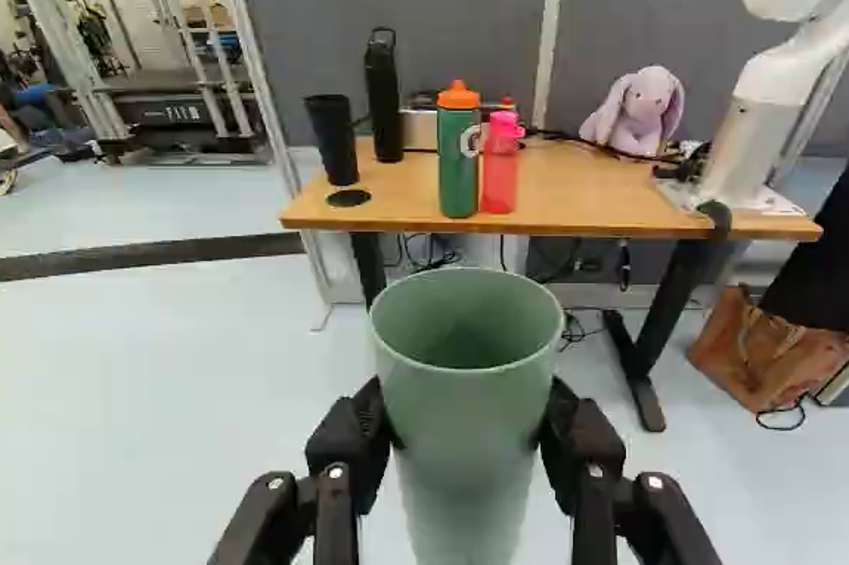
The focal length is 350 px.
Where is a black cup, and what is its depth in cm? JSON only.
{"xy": [328, 109], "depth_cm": 69.0}
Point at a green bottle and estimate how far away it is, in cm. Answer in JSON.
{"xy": [459, 105], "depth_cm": 55.2}
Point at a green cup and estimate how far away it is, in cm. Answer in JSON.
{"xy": [465, 338], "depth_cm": 19.0}
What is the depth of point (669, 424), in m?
1.103
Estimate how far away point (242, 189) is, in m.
2.614
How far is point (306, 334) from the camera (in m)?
1.466
